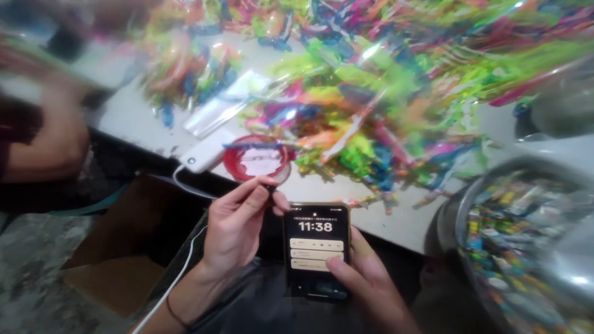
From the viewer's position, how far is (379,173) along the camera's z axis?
0.355 meters

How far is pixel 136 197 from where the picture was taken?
0.602m

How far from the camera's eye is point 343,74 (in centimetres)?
30.3

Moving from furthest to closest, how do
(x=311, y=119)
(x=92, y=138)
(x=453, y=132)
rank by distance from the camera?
1. (x=92, y=138)
2. (x=453, y=132)
3. (x=311, y=119)

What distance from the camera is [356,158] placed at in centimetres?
34.0

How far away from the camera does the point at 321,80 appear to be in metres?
0.335

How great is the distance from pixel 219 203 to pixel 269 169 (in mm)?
202

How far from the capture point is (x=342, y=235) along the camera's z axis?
201mm

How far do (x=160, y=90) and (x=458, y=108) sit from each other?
28.93 inches

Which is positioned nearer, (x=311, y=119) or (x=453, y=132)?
(x=311, y=119)

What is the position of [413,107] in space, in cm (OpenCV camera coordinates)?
(20.5, -14.1, 33.5)

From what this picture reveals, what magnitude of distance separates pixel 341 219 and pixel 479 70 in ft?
1.855

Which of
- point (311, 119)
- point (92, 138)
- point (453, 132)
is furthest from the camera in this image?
point (92, 138)

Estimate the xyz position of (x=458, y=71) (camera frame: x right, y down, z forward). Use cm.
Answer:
(36.3, -28.8, 44.0)

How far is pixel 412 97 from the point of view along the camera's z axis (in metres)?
0.336

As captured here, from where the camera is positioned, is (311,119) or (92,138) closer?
(311,119)

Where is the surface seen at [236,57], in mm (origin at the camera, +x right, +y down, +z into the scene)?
(-188, -443, 505)

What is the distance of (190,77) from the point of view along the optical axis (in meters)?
0.447

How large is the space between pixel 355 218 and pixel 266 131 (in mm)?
322

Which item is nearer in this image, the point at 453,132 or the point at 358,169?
the point at 358,169

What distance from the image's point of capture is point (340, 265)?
169 mm

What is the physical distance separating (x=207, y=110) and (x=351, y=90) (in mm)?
369

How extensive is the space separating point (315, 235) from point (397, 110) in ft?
1.020
